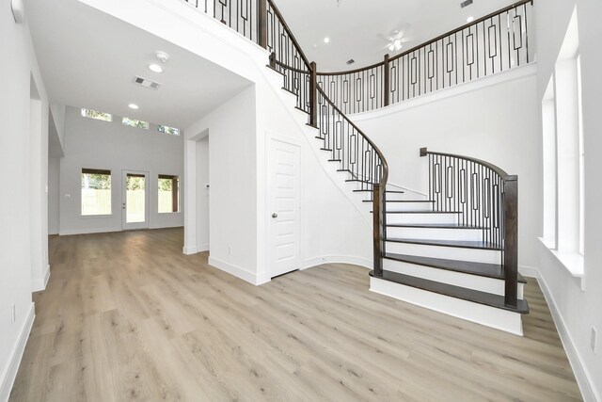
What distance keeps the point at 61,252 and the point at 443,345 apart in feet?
23.6

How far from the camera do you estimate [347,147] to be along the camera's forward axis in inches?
212

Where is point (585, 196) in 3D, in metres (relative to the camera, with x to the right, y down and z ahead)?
(1.74, -0.03, 1.42)

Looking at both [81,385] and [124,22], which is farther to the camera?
[124,22]

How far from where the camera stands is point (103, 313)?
93.4 inches

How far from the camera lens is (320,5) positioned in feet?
16.9

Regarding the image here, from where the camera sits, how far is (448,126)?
4.34m

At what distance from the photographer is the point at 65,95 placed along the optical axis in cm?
359

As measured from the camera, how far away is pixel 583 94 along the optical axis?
4.76ft

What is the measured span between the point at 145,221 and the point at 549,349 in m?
10.9

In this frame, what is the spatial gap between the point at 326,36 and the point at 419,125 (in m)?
3.64

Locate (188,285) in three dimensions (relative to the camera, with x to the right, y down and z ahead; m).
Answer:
(-1.53, 1.15, 3.14)

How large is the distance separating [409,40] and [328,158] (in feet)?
13.0

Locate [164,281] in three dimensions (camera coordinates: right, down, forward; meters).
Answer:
(-1.96, 1.15, 3.32)

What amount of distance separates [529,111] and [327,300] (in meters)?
4.17

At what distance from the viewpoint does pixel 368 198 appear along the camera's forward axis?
13.6 feet

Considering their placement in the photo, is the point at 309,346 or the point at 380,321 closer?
the point at 309,346

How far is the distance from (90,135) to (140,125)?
5.19 ft

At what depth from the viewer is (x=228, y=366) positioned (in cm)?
163

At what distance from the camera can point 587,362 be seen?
140cm

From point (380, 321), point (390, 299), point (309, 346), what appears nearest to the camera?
point (309, 346)

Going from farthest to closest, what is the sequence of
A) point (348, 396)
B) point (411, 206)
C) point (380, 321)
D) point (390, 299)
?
point (411, 206) → point (390, 299) → point (380, 321) → point (348, 396)

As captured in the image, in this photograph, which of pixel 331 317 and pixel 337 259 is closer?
pixel 331 317
